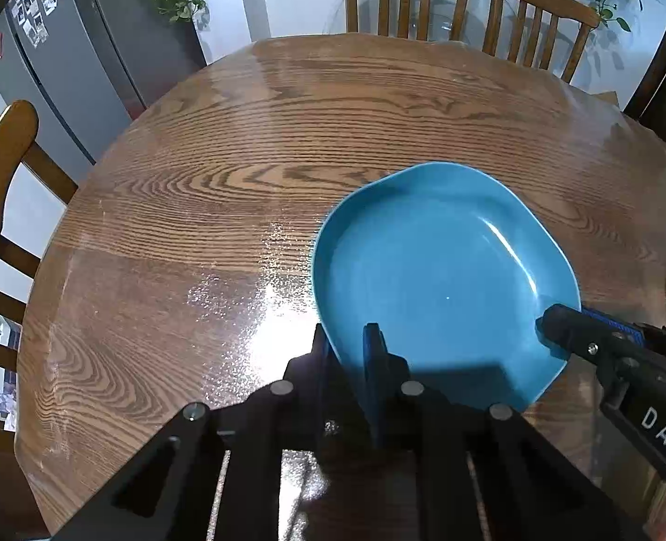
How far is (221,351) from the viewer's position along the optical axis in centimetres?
13.5

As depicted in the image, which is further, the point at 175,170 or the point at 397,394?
the point at 175,170

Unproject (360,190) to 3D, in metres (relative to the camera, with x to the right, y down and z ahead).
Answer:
(0.014, -0.039, 0.138)

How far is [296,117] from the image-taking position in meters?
0.20

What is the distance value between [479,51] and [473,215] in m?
0.29

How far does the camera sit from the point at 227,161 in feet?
0.61

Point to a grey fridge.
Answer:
(69, 48)

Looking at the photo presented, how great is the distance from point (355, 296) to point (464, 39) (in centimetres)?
113.5

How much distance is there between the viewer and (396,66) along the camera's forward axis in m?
0.23

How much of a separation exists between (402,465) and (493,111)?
27.2cm

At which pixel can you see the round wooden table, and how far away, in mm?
(255, 165), 182 mm

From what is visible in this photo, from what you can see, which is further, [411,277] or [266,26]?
[266,26]

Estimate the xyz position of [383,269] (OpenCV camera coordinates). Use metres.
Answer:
(0.025, 0.000, 0.138)

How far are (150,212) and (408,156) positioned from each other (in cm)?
18.7

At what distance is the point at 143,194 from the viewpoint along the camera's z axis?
18.4 cm

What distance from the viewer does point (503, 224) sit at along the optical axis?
5.40 inches

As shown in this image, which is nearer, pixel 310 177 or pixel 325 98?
pixel 310 177

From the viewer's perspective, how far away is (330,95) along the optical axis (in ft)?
0.69

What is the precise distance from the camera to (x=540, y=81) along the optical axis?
0.23 meters

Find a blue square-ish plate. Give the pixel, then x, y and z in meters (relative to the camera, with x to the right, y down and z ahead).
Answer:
(443,273), at (0.055, 0.002, 0.137)
